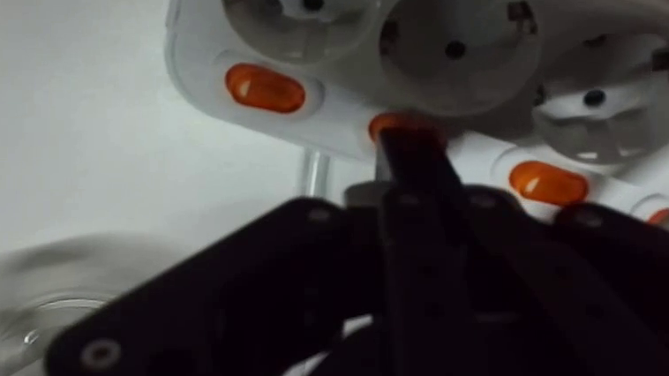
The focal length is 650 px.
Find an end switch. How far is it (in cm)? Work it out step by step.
Position in the image: (264, 87)
Edge pixels: (224, 78), (305, 100)
Apparent span = sqrt((305 - 224)**2 + (100 - 78)**2) = 84 px
Physical span ~ 2.3 cm
Depth = focal length * physical span / apparent span = 650 * 2.3 / 84 = 17.8 cm
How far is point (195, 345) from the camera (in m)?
0.09
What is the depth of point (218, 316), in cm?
9.4
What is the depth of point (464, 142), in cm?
17.7
